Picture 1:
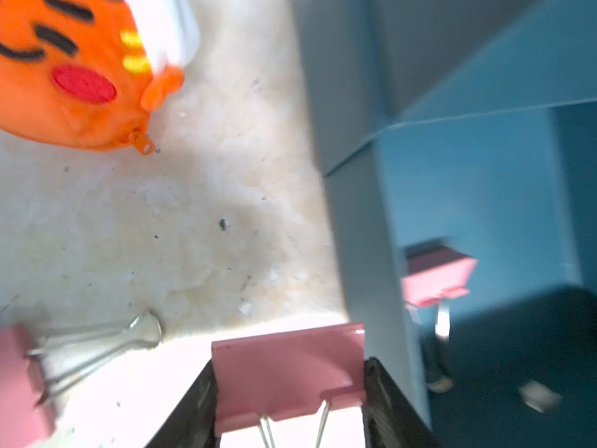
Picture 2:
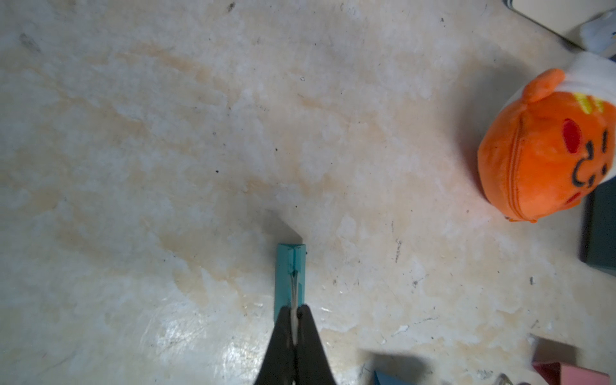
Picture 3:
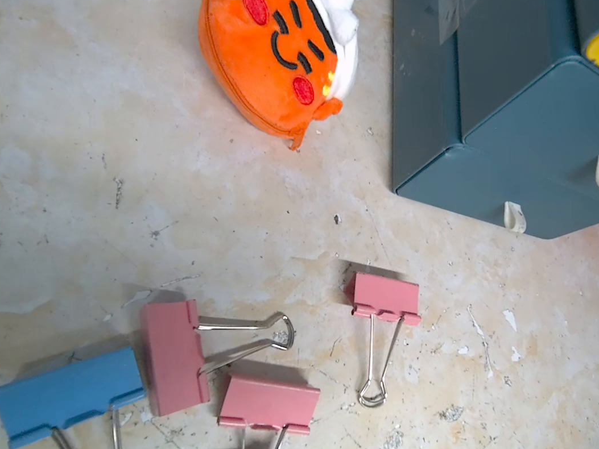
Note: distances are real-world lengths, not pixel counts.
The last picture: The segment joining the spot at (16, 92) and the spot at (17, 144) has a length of 27 millimetres.
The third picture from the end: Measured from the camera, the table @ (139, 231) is 141 millimetres away.
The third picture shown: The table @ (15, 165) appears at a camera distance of 220 millimetres.
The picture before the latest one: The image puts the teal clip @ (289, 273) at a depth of 139 millimetres.
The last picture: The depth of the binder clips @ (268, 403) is 204 millimetres.
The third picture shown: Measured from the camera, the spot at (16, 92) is 232 millimetres away.
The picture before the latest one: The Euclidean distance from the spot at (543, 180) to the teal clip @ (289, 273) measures 170 millimetres.
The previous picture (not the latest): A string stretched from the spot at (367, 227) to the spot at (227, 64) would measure 154 millimetres.
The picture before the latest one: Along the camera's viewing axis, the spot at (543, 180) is 135 millimetres out.
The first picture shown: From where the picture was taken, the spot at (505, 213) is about 189 millimetres away.
